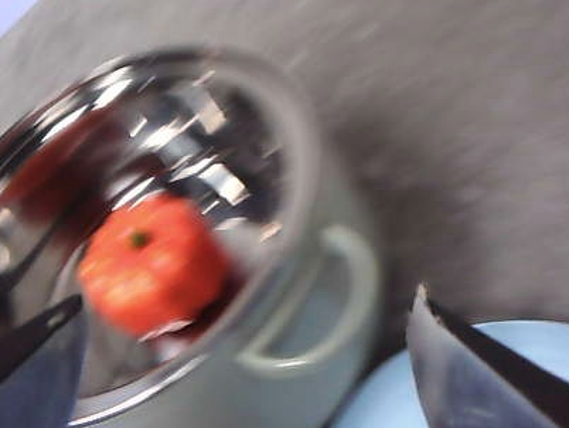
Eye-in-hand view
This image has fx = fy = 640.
(1) how do i move the hand so it points straight at the steamer near (225, 415), left/right and up/down
Answer in centimetres.
Solution: Left by 1.0 centimeters; down by 12.2 centimeters
(2) What is the current distance between the fingertips and the orange-red pumpkin near (156, 261) (centimetres)?
Solution: About 21.2 centimeters
(3) How much approach distance remains between the fingertips and the steamer near (225, 415) (centimetres)?
Solution: About 11.0 centimeters
